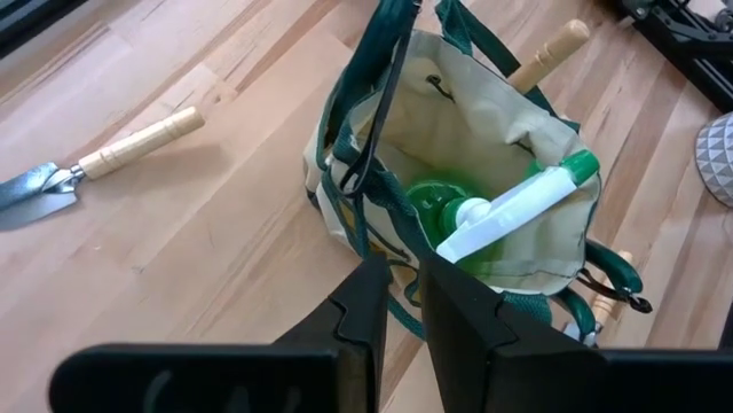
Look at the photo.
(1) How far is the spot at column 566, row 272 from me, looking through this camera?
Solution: ~21.5 cm
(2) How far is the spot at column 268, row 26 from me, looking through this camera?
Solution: ~34.9 cm
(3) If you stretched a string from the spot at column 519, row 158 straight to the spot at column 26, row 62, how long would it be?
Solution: ~38.2 cm
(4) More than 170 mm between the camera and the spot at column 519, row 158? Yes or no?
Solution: yes
